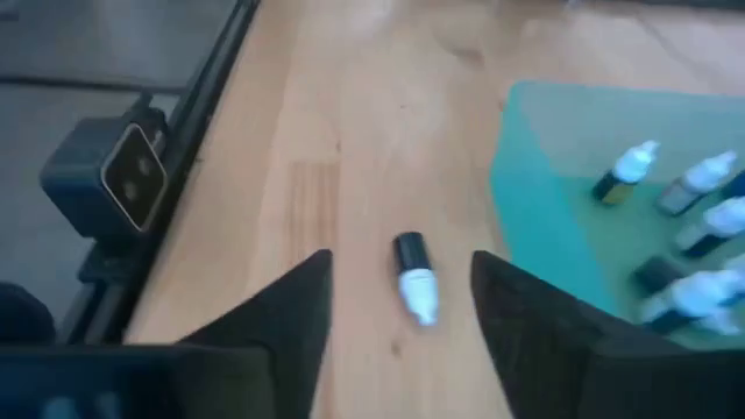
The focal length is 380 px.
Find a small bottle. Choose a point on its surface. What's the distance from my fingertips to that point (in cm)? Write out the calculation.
Where the fingertips would meet: pixel (407, 273), depth: about 10.9 cm
Small bottle: pixel (614, 186), depth: about 24.5 cm
Forward = object depth - fingertip depth = 24.5 - 10.9 = 13.6 cm
Right of the fingertips: about 14.9 cm
Down from the fingertips: about -3.3 cm
Distance = sqrt(forward^2 + right^2 + down^2) = sqrt(13.6^2 + 14.9^2 + (-3.3)^2) = 20.4 cm
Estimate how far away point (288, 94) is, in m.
0.31
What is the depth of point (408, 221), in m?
0.23
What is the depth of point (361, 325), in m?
0.19
